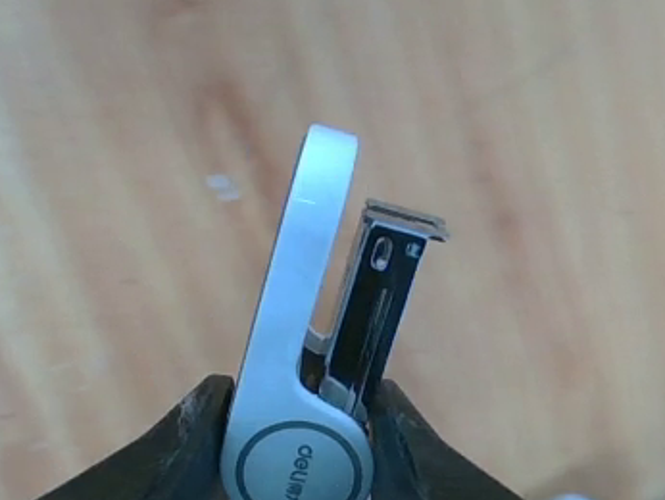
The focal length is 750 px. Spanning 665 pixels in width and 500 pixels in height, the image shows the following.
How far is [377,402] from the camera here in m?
0.12

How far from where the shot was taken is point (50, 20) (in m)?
0.22

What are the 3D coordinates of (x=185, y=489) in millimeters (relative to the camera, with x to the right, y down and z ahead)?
(-19, 32, 97)

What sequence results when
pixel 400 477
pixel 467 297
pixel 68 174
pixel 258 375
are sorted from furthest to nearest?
pixel 467 297
pixel 68 174
pixel 258 375
pixel 400 477

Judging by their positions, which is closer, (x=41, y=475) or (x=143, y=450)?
(x=143, y=450)

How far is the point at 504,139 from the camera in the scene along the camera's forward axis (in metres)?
0.26

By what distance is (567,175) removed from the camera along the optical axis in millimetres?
273

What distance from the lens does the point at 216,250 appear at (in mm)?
238

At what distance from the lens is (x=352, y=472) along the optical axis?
120 mm

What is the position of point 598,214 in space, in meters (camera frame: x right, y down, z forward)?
(0.099, -0.013, 0.279)

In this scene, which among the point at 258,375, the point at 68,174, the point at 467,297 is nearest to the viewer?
the point at 258,375

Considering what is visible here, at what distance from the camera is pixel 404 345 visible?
0.857 ft

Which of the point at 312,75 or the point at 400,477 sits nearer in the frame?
the point at 400,477

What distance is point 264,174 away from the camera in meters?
0.24

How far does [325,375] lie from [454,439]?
0.532ft

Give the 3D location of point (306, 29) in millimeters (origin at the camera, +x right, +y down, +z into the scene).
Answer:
(-8, -69, 239)

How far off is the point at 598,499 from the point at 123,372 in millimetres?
193

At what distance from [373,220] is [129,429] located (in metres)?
0.15

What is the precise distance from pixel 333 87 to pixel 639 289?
0.14m

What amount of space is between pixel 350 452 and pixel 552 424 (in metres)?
0.19

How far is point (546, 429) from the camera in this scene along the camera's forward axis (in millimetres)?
283

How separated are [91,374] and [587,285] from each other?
180 millimetres
